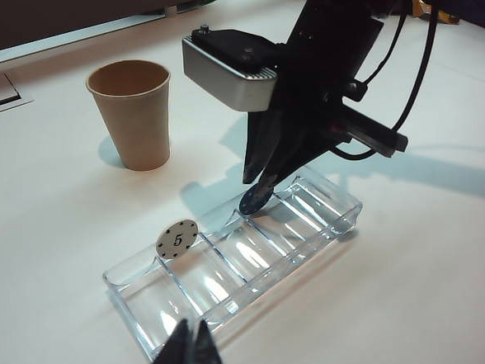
<question>Left/right offset of the chip with respect to the end effector? No need to be exact. Answer in a sentence.</question>
<answer>For the fingers to line up with the chip, the hand should shift 0.03 m right.</answer>
<question>Suppose you drive the end effector forward by 0.3 m. Would you still come up short of the chip?</question>
<answer>No.</answer>
